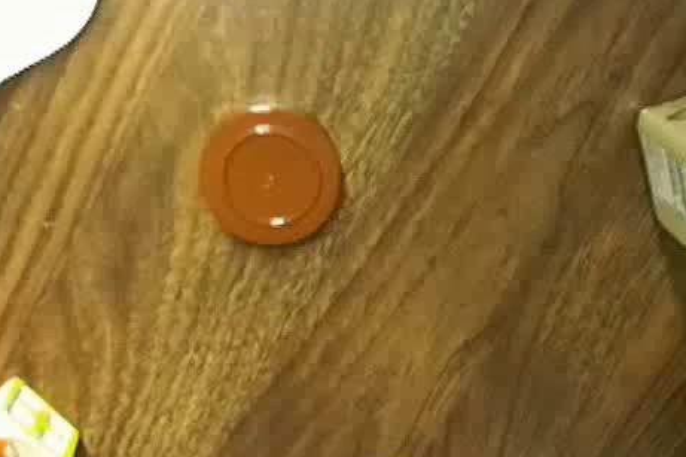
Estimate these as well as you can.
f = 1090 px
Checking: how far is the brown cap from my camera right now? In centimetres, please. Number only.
34.7

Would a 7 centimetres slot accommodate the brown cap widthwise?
yep

